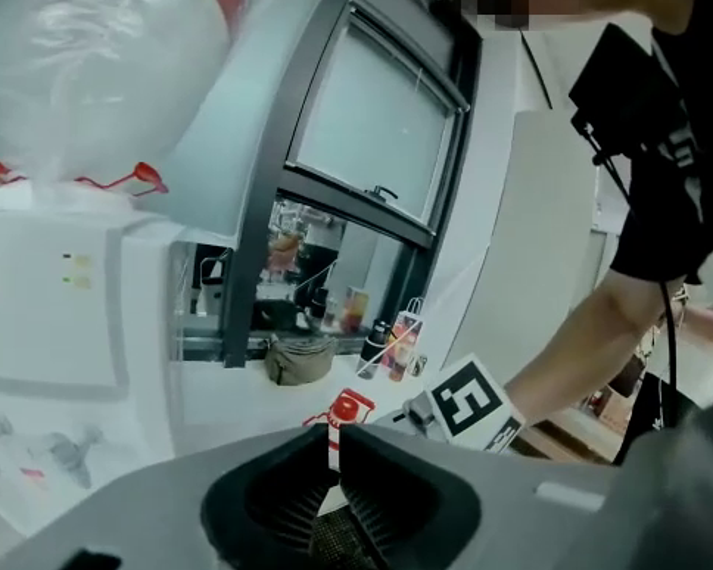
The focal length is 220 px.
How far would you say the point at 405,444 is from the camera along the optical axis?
3.02 inches

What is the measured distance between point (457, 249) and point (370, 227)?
1.565 feet

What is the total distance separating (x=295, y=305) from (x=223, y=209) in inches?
23.28

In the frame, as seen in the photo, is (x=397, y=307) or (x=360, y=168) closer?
(x=360, y=168)

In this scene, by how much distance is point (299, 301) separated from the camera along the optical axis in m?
1.099

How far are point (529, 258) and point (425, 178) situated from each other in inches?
25.56

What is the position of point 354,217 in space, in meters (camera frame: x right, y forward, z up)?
(-0.007, 0.907, 0.278)

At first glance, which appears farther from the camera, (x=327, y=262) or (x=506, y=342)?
(x=327, y=262)

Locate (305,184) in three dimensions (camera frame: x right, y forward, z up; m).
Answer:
(-0.164, 0.713, 0.339)

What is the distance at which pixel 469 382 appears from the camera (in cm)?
18.3

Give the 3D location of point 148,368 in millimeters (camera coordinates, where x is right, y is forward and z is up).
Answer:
(-137, 104, -52)

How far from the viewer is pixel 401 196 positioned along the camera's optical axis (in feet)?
3.523

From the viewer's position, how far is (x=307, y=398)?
66.1 centimetres

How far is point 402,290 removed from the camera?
1.335 metres

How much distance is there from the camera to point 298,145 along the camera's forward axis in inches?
26.03

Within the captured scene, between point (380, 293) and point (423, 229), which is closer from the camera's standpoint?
point (423, 229)

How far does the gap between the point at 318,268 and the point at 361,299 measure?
0.384 metres

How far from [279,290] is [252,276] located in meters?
0.344

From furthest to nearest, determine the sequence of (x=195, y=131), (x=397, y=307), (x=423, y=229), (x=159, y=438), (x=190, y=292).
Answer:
1. (x=397, y=307)
2. (x=423, y=229)
3. (x=190, y=292)
4. (x=195, y=131)
5. (x=159, y=438)

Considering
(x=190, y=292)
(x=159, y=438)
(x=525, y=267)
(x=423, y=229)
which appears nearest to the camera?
(x=159, y=438)

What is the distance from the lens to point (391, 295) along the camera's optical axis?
1.399 metres

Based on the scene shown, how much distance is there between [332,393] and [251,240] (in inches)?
23.16

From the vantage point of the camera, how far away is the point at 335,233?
104.8 cm
